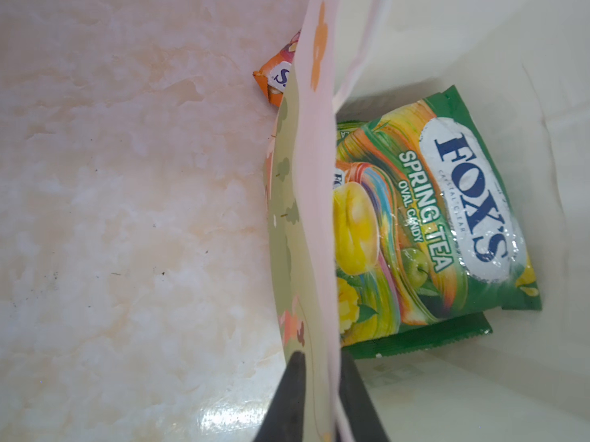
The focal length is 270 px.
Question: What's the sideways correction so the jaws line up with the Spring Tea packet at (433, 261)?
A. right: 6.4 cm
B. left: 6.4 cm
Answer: A

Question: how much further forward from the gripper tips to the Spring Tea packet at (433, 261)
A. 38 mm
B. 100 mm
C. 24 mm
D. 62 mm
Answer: D

